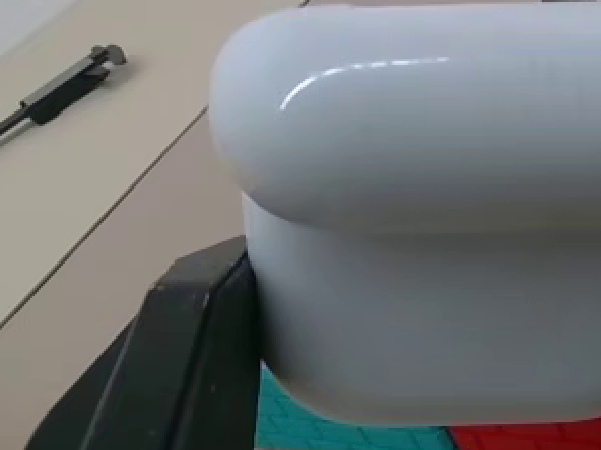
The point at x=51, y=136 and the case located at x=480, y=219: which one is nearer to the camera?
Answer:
The closer one is the case located at x=480, y=219.
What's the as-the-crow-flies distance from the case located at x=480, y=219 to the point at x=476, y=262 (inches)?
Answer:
Estimated: 0.4 inches.
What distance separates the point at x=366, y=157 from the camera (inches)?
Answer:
2.8 inches, roughly.
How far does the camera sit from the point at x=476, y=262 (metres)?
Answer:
About 0.083 metres.
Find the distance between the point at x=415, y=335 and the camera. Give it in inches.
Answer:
Around 3.4 inches.
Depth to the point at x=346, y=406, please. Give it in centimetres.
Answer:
Close to 9.2 centimetres.
